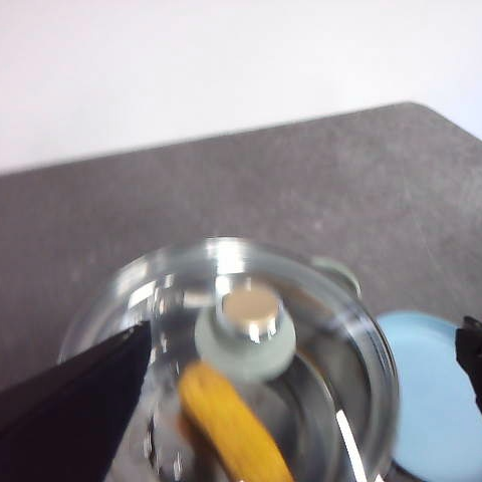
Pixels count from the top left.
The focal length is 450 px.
Operator: How far must the jaws travel forward to reach the level of the lid seen at (266, 340) (millimeters)?
Robot: 151 millimetres more.
Operator: The lid seen at (266, 340) — how much sideways and how much up or down to line up (millimeters)?
Robot: The offset is 27 millimetres to the left and 100 millimetres down.
